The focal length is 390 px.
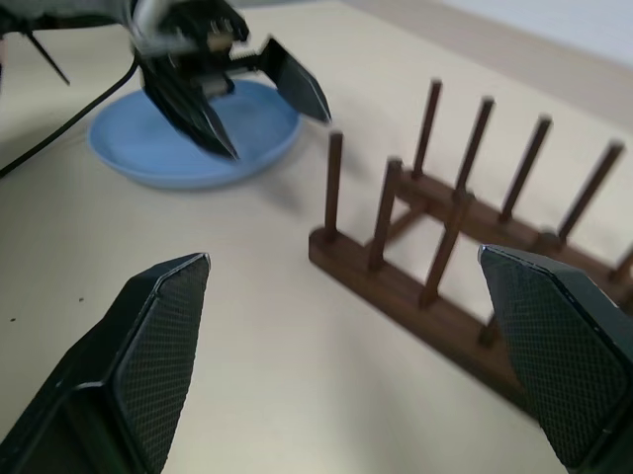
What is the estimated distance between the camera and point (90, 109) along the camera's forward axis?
397 mm

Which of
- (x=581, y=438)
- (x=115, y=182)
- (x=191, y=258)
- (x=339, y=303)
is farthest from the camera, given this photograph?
(x=115, y=182)

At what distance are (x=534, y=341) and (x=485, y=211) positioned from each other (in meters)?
0.23

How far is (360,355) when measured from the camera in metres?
0.22

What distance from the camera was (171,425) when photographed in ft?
0.24

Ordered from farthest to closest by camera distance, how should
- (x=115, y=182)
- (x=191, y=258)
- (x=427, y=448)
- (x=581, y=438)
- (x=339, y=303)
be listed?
(x=115, y=182), (x=339, y=303), (x=427, y=448), (x=191, y=258), (x=581, y=438)

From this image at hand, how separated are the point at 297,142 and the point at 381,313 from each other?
0.645ft

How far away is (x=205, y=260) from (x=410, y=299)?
0.516ft

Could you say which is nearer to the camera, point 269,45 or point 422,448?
point 422,448

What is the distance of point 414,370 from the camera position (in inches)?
8.34

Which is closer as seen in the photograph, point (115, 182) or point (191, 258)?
point (191, 258)

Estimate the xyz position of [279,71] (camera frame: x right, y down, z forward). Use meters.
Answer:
(-0.023, -0.121, 0.284)

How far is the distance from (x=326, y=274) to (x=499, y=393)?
0.12 m

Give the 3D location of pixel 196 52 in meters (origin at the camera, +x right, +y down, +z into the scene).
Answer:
(-0.070, -0.114, 0.239)

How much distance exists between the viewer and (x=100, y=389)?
56 millimetres

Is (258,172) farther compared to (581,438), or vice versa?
(258,172)

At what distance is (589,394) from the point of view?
0.06 meters

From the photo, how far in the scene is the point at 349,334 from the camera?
22.9cm

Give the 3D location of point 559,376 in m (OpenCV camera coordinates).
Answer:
(0.046, 0.026, 0.071)

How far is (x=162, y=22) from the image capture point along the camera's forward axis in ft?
0.73

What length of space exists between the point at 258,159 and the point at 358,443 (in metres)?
0.22

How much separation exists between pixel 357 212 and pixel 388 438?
16.7cm

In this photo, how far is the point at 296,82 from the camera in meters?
0.28
